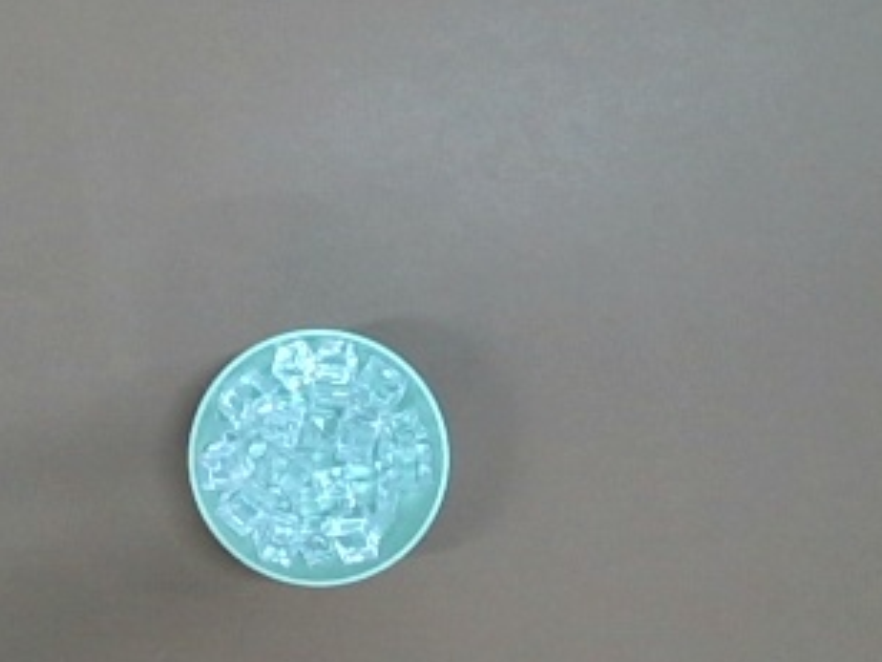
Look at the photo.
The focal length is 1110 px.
What does the bowl measure across (mm)? 137 millimetres
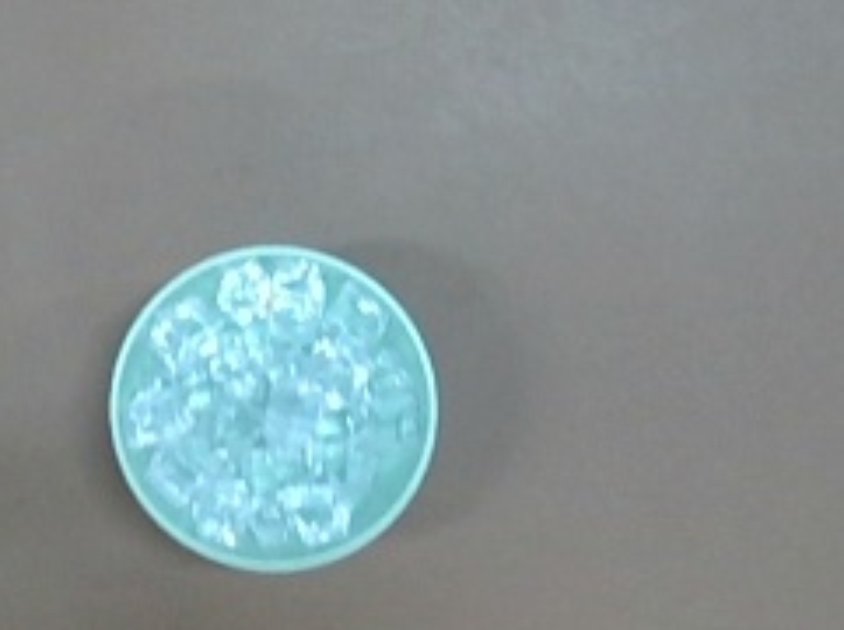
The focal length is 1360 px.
What does the ice measure across (mm)? 115 millimetres
